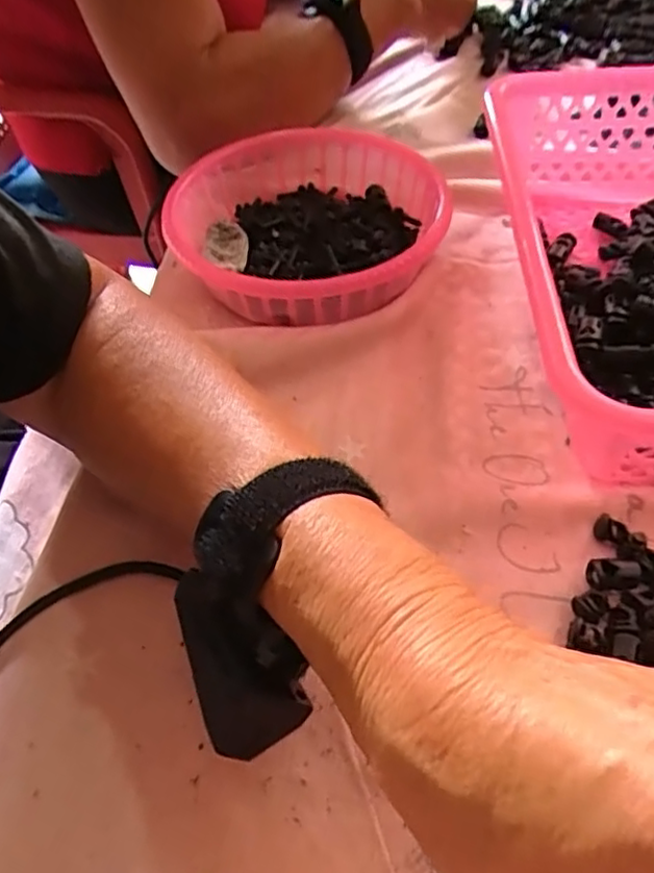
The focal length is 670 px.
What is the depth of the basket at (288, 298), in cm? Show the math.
Edges: (162, 225), (449, 225)
Actual size ≈ 18.1 cm
Size in pixels = 449 − 162 = 287 px
Depth = focal length × actual size / size in pixels = 670 × 18.1 / 287 = 42.3 cm
